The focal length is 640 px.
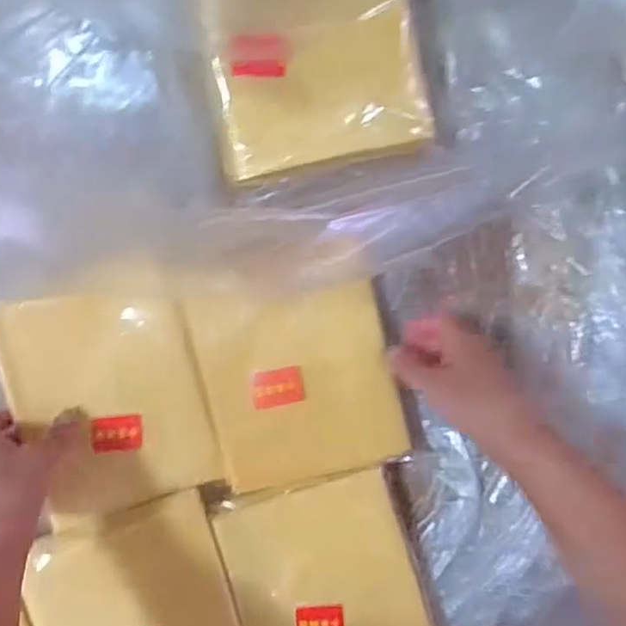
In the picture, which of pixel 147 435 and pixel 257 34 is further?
pixel 147 435

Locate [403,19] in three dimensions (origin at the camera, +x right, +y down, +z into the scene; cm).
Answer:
(6.4, -21.6, 46.6)

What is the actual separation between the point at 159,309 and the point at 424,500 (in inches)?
11.65

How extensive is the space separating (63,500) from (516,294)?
1.437 ft

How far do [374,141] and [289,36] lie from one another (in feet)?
0.331

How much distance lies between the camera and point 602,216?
22.76 inches

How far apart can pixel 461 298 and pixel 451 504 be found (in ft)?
0.598

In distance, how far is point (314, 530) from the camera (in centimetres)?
56.3

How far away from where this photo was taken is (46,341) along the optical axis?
1.689 ft

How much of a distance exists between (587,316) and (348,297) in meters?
0.228

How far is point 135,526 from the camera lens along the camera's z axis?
548mm

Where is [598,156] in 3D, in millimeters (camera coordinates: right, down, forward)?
(237, -135, 567)

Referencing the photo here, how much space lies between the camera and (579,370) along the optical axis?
610 mm

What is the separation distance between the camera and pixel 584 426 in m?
0.608

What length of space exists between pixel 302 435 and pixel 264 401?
0.043 meters

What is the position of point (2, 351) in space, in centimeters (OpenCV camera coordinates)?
(-25.4, 3.0, 50.1)

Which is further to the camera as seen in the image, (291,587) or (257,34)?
(291,587)

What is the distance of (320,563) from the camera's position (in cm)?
56.8

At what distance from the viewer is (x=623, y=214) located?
568 mm

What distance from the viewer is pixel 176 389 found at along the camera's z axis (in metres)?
0.542
